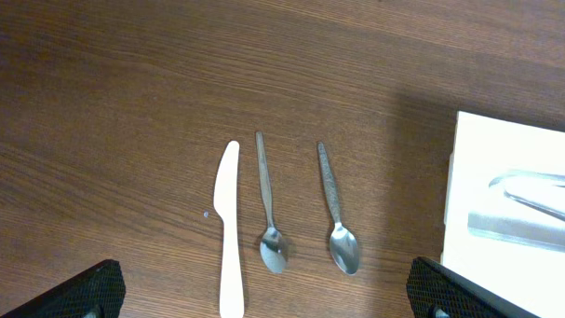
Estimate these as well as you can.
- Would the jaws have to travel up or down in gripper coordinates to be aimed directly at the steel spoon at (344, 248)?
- Down
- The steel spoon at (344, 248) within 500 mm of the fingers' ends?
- Yes
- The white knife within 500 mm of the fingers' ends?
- Yes
